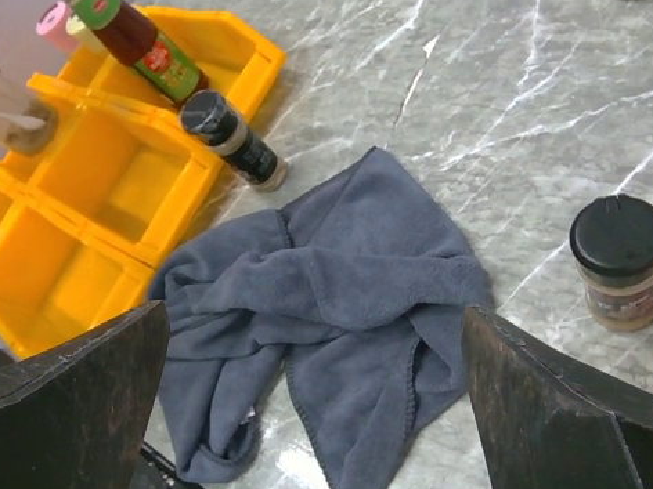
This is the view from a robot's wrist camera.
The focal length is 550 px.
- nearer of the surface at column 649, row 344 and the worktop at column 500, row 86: the surface at column 649, row 344
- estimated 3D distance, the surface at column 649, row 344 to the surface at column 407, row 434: 16 cm
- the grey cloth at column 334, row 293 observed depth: 39 cm
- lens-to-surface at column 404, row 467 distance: 35 cm
